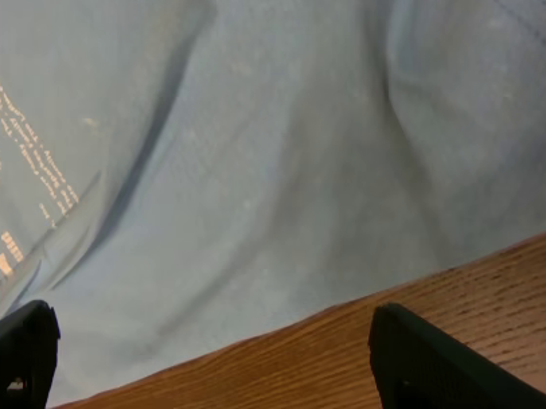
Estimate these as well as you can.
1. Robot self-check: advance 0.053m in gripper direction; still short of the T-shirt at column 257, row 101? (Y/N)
Y.
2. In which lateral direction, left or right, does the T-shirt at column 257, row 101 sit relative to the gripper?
Right, that's it.
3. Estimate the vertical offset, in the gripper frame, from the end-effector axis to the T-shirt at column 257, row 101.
The gripper should go 0.022m up.
